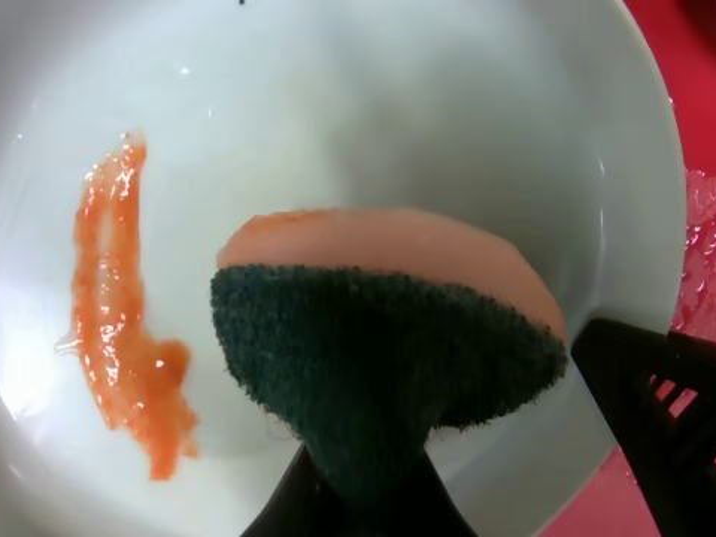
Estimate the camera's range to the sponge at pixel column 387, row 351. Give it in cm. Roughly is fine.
7 cm
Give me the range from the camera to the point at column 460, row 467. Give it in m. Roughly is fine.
0.15 m
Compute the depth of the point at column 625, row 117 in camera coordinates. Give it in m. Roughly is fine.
0.13 m
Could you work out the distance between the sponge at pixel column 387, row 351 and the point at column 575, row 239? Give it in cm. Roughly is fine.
9 cm
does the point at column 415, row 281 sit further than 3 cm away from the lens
Yes
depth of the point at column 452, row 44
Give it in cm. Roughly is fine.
12 cm
